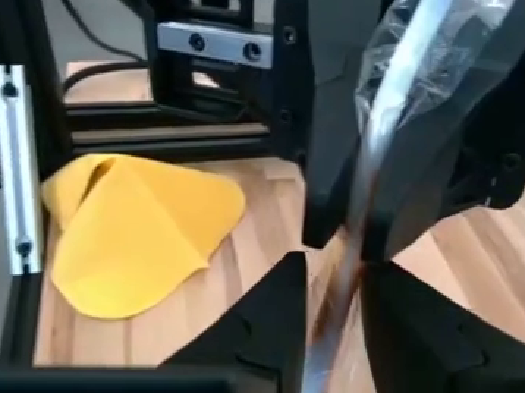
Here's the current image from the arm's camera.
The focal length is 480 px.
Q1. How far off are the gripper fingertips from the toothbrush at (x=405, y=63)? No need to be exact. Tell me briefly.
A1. 5 centimeters from the fingertips.

